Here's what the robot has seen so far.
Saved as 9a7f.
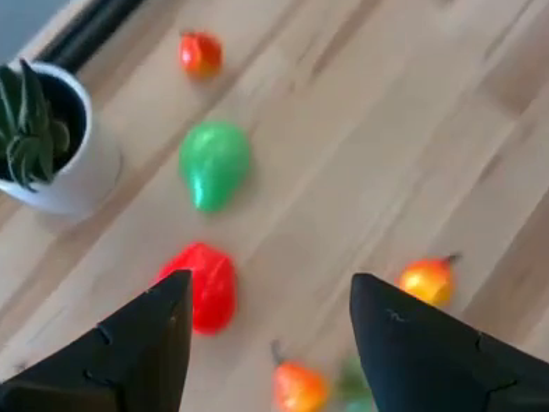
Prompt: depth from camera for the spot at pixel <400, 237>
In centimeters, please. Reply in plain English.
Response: The camera is separated from the spot at pixel <400, 237> by 32.2 cm.

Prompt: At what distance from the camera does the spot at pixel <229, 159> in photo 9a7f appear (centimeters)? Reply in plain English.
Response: Along the camera's viewing axis, the spot at pixel <229, 159> in photo 9a7f is 30.5 cm out.

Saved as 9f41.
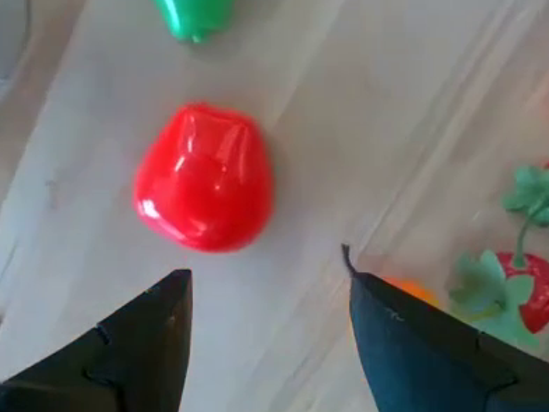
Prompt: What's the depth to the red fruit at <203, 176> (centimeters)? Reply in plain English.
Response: The red fruit at <203, 176> lies at roughly 16.1 cm from the camera.

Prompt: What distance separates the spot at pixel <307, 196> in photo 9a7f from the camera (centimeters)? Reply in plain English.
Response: The camera is separated from the spot at pixel <307, 196> in photo 9a7f by 32.2 cm.

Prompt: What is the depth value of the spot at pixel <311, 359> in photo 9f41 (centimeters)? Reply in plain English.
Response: The z-distance from the camera to the spot at pixel <311, 359> in photo 9f41 is 20.3 cm.

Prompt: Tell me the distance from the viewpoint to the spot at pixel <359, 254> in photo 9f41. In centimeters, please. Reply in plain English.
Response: Looking through the camera, the spot at pixel <359, 254> in photo 9f41 is about 19.3 cm away.

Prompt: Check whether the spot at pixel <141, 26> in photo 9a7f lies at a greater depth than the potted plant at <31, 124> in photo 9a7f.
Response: yep

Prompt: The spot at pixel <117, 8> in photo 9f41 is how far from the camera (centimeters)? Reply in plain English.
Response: Relative to the camera, the spot at pixel <117, 8> in photo 9f41 sits at a depth of 17.1 cm.

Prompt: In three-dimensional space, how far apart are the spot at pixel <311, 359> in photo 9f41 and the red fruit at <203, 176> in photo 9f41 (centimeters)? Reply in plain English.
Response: In the real scene, the spot at pixel <311, 359> in photo 9f41 and the red fruit at <203, 176> in photo 9f41 are separated by 9.9 cm, point to point.

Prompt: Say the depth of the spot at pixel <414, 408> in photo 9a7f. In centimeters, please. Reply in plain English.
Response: The distance between the camera and the spot at pixel <414, 408> in photo 9a7f comes out to 7.8 cm.

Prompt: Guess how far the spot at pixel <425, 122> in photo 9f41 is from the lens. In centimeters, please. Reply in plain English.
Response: The z-distance from the camera to the spot at pixel <425, 122> in photo 9f41 is 18.1 cm.

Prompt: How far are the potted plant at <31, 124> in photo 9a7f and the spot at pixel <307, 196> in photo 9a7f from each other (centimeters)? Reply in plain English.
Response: The spot at pixel <307, 196> in photo 9a7f lies at a distance from the potted plant at <31, 124> in photo 9a7f of about 18.2 cm.

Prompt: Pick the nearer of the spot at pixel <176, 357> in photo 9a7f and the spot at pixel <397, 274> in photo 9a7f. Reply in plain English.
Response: From the camera's viewpoint, the closer of the spot at pixel <176, 357> in photo 9a7f and the spot at pixel <397, 274> in photo 9a7f is the spot at pixel <176, 357> in photo 9a7f.

